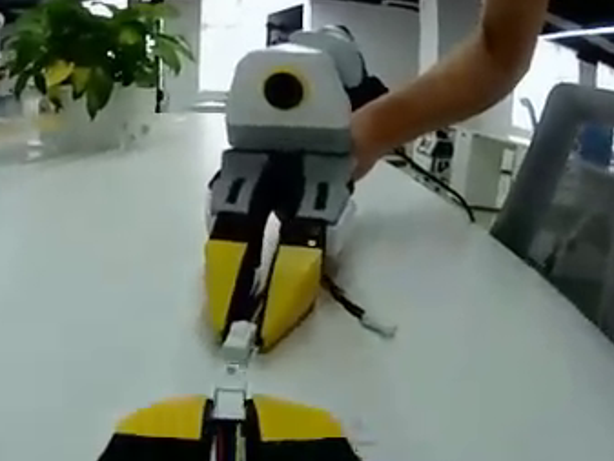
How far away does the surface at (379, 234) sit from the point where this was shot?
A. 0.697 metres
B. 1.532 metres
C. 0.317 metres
C.
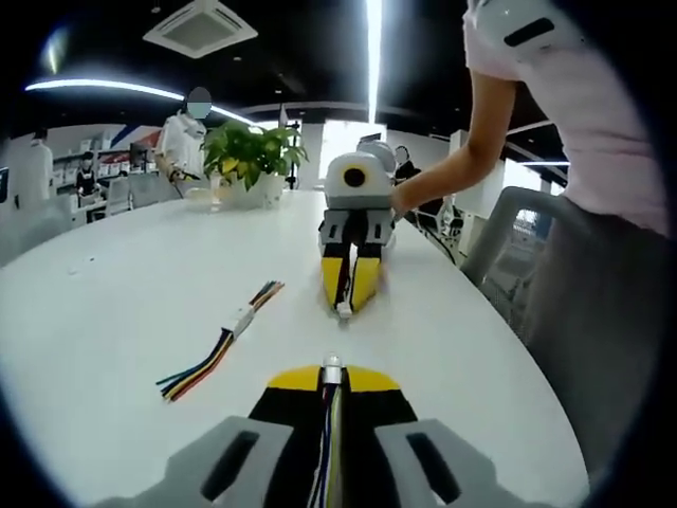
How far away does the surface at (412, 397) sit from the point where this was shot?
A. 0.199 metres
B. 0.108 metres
B.
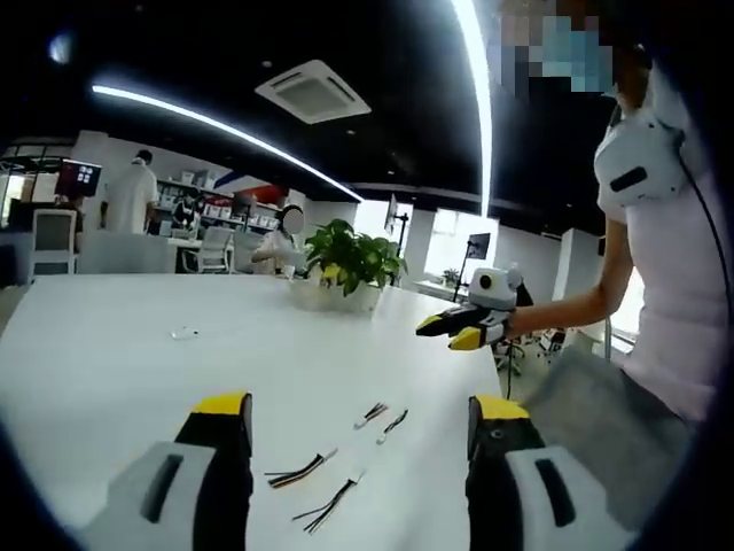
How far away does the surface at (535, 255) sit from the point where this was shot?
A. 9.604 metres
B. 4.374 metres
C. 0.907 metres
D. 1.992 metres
B.
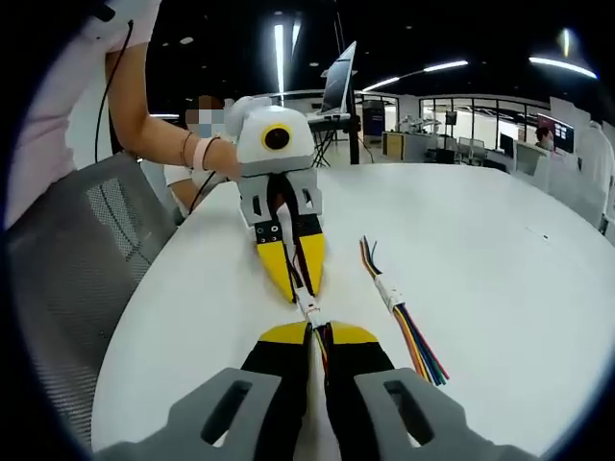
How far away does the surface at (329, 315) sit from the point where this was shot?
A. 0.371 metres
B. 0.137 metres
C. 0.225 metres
B.
